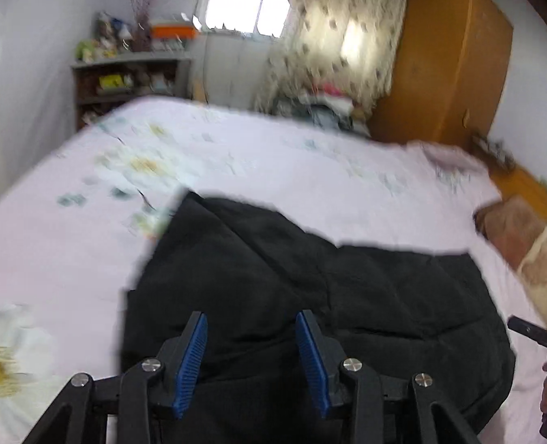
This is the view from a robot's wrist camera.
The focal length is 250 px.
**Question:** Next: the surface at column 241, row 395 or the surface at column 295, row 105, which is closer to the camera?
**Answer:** surface at column 241, row 395

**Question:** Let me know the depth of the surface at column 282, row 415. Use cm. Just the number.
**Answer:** 10.4

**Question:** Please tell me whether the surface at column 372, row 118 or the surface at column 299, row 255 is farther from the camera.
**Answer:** surface at column 372, row 118

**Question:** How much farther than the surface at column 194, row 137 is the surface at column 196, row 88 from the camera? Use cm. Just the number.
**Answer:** 93.6

